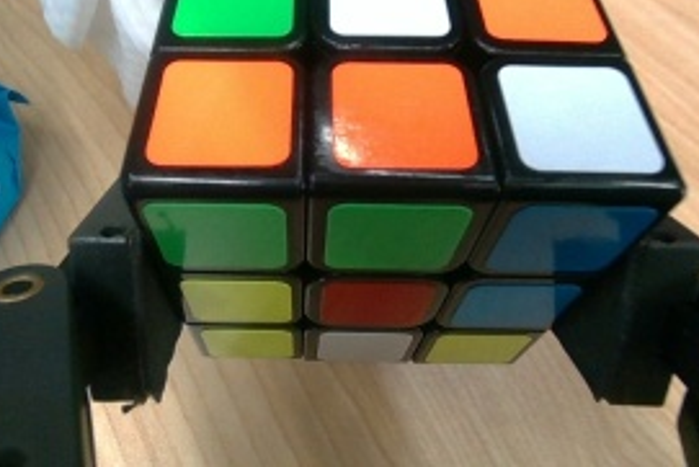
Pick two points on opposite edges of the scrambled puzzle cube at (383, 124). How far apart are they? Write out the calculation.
Real size ≈ 5.0 cm
Edges: (136, 122), (654, 128)
Apparent size = √((654 − 136)² + (128 − 122)²) = 518 px
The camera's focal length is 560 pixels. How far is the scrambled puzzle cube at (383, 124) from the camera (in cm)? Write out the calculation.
Depth = focal length × real size ÷ apparent size = 560 × 5.0 ÷ 518 = 5.4 cm
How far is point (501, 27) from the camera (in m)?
0.061
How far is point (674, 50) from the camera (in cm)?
22.2
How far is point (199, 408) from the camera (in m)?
0.139
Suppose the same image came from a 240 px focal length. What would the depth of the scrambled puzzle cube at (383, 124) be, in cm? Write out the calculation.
Depth = focal length × real size ÷ apparent size = 240 × 5.0 ÷ 518 = 2.3 cm
